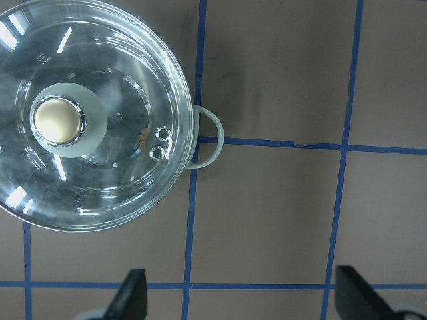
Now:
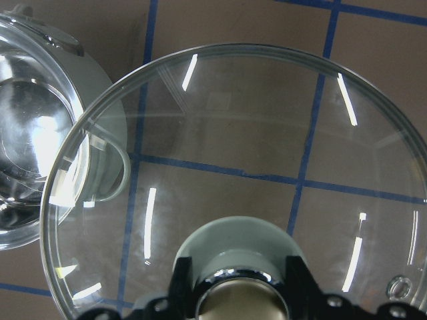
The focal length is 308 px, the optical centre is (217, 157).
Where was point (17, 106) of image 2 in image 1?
hidden
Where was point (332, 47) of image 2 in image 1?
[361, 23]
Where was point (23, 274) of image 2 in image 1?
[89, 270]
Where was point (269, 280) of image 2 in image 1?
moved
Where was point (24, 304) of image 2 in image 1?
[91, 302]
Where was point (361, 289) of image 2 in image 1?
out of view
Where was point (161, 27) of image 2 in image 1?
[212, 15]
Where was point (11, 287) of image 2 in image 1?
[77, 286]
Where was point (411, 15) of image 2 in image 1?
out of view
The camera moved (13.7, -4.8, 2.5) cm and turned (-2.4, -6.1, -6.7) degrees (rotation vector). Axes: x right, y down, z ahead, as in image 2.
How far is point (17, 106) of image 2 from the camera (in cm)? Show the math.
Match in image 1: hidden, so can't triangulate
Depth by eye ≈ 39.1 cm
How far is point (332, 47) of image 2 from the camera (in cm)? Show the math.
Match in image 1: (361, 23)
Lens distortion: small
Corrected for the turn = (361, 23) rotated by (2.4, 6.1, 6.7) degrees = (424, 20)
Shift in x = 424 − 332 = 92 px
Pixels from centre = 424 − 217 = 207 px
Depth = (focal length × move right − pixels from centre × move ahead) / shift = (308 × 13.7 − 207 × 2.5) / 92 = (4219.6 − 517.5) / 92 = 3702.1 / 92 = 40.2 cm
